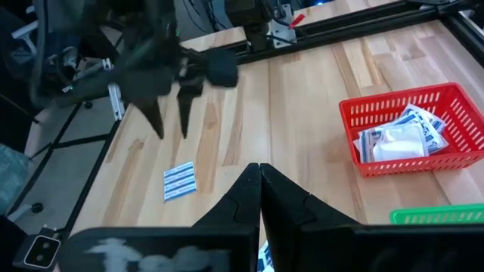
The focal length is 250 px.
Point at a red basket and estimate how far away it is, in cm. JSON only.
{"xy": [368, 112], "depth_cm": 37.1}
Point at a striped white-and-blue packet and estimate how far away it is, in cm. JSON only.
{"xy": [180, 183], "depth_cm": 43.6}
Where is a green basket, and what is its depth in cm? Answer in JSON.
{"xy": [459, 214], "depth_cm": 24.6}
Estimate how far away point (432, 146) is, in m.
0.31
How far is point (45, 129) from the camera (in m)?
2.41
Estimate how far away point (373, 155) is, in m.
0.34
